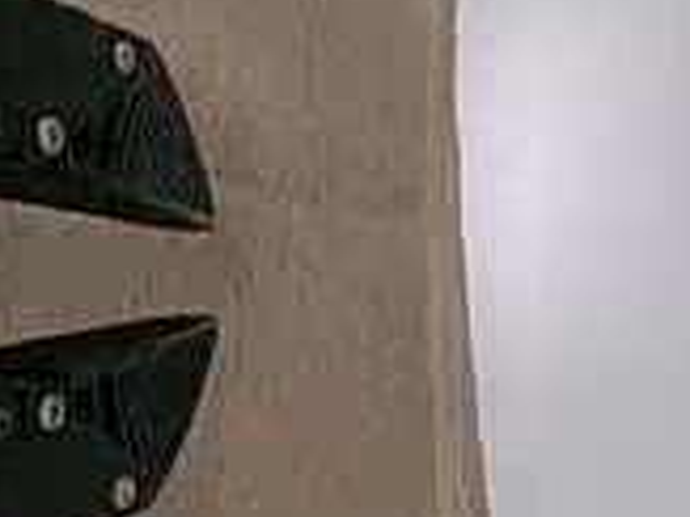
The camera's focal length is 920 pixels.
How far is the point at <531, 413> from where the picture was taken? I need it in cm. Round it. 33 cm.
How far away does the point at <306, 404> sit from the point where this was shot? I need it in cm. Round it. 28 cm.
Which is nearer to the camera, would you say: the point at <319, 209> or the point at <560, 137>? The point at <319, 209>.
